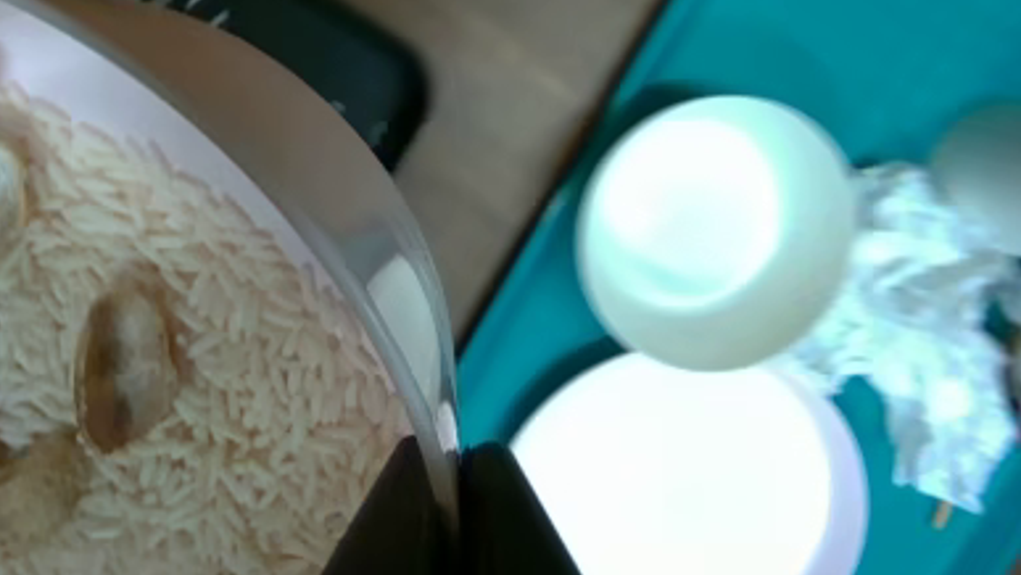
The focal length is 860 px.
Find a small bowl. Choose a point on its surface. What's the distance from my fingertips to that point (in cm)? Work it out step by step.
Where the fingertips would meet: at (445, 480), depth: about 9.5 cm
Small bowl: at (718, 209), depth: about 38.6 cm
Ahead = object depth - fingertip depth = 38.6 - 9.5 = 29.1 cm
Right of the fingertips: about 12.0 cm
Down from the fingertips: about -1.9 cm
Distance = sqrt(ahead^2 + right^2 + down^2) = sqrt(29.1^2 + 12.0^2 + (-1.9)^2) = 31.5 cm
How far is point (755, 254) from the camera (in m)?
0.39
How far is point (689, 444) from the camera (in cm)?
41.9
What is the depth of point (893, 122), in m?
0.40
